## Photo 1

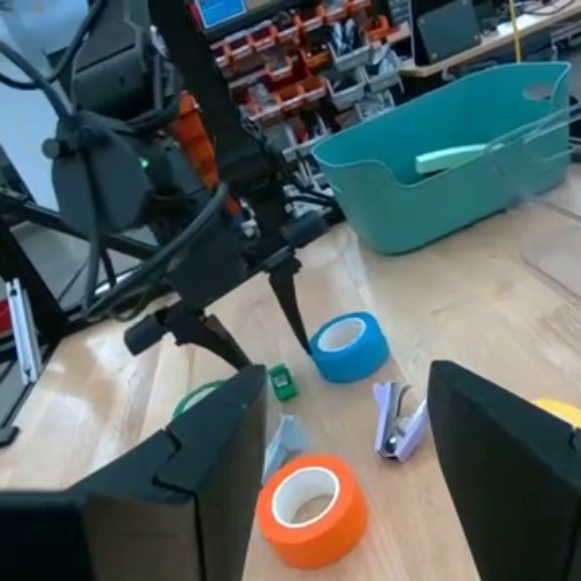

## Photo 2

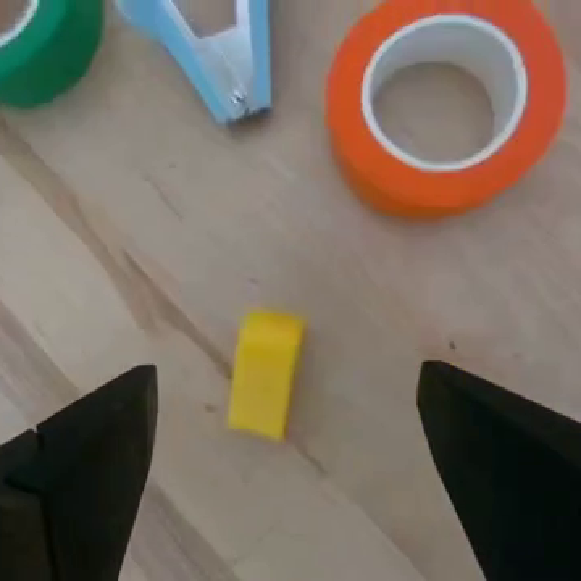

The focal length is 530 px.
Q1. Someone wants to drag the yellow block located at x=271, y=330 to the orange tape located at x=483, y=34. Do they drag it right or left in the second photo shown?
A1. right

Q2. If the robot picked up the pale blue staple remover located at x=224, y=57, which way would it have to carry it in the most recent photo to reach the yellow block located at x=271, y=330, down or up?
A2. down

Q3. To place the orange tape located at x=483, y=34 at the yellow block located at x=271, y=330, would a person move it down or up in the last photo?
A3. down

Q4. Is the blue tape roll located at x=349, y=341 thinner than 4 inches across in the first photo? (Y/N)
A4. Y

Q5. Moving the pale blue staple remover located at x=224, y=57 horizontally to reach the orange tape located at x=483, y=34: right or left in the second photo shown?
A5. right

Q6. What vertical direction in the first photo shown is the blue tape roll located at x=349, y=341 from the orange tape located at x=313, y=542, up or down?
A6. up

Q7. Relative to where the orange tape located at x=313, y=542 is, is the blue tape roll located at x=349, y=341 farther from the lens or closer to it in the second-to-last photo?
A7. farther

